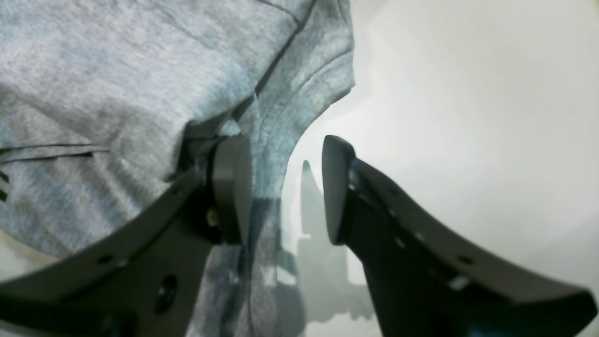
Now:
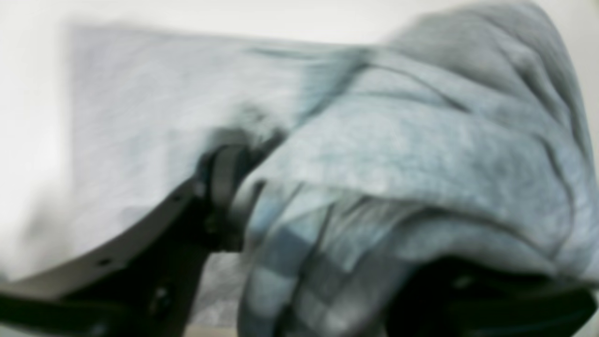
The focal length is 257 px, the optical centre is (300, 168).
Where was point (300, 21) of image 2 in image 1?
out of view
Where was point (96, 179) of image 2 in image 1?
out of view
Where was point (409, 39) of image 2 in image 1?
out of view
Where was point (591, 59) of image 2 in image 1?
out of view
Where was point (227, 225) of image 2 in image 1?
on the gripper
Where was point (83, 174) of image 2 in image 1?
out of view
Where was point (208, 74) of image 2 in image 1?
out of view
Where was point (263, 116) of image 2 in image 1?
out of view
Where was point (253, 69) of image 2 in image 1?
out of view
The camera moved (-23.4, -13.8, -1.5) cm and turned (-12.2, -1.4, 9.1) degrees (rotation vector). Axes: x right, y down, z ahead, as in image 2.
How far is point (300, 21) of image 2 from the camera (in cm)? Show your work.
In image 1: out of view, so can't triangulate
Depth by eye ≈ 11.5 cm
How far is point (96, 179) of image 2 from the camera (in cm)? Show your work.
In image 1: out of view, so can't triangulate
Depth by eye ≈ 12.2 cm
